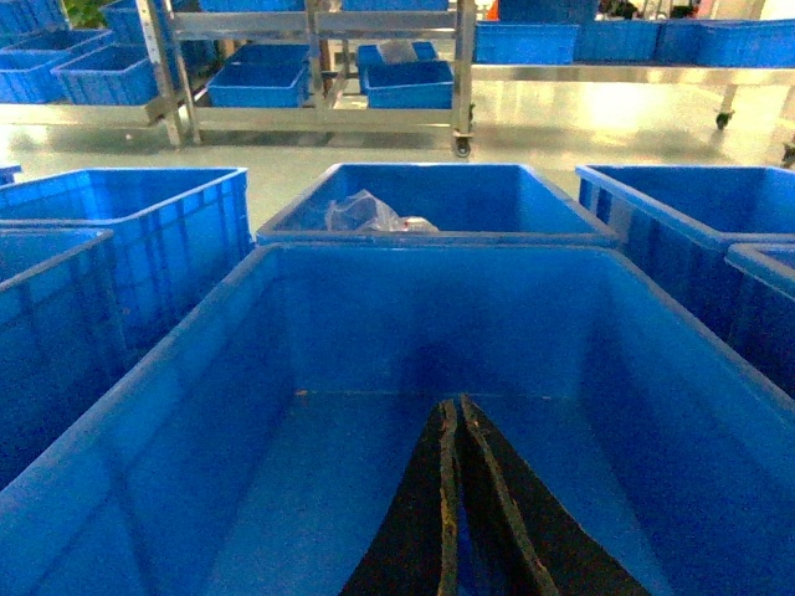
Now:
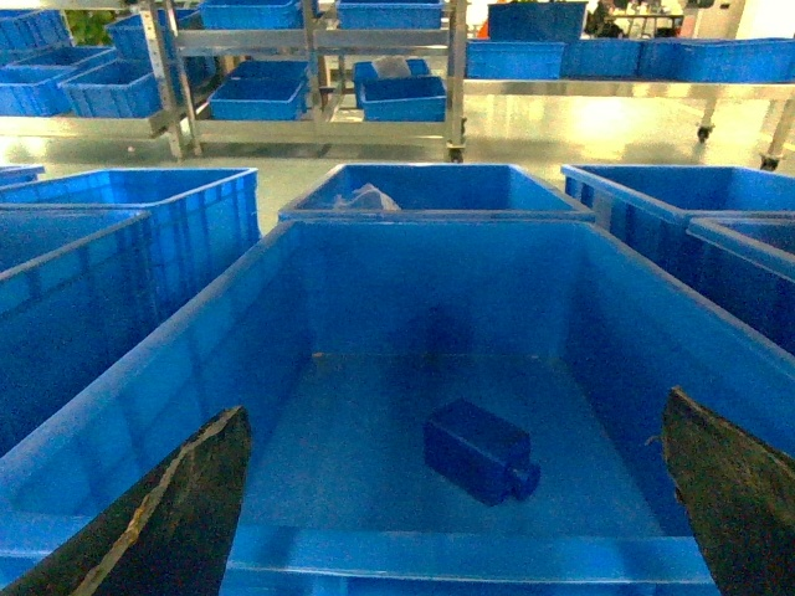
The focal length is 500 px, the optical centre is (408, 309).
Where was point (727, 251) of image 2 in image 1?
[776, 290]
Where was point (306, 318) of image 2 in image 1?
[288, 354]
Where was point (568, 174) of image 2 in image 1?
[583, 176]
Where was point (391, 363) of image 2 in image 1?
[384, 403]
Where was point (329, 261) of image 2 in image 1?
[314, 290]
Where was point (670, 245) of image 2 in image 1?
[703, 271]
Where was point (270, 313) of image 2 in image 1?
[237, 365]
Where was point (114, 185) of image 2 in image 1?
[96, 186]
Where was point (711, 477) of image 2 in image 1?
on the gripper
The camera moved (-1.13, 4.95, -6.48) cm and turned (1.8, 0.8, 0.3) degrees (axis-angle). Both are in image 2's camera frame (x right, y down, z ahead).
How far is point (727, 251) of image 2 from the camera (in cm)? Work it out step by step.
Same point in image 1: (776, 290)
Lens distortion: small
Corrected for the turn = (776, 290) rotated by (-1.8, -0.8, -0.3) degrees = (765, 304)
Parallax in y = 304 - 251 = 53 px
Pixels from centre = 304 - 309 = -5 px
Depth = (focal length × move down - pixels from centre × move ahead) / parallax = (500 × 4.95 - (-5) × (-6.48)) / 53 = (2475 - 32.4) / 53 = 2442.6 / 53 = 46.1 cm
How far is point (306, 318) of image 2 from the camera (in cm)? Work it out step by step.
Same point in image 1: (288, 354)
Lens distortion: small
Corrected for the turn = (288, 354) rotated by (-1.8, -0.8, -0.3) degrees = (280, 371)
Parallax in y = 371 - 318 = 53 px
Pixels from centre = 371 - 309 = 62 px
Depth = (focal length × move down - pixels from centre × move ahead) / parallax = (500 × 4.95 - 62 × (-6.48)) / 53 = (2475 - (-401.76)) / 53 = 2876.76 / 53 = 54.3 cm
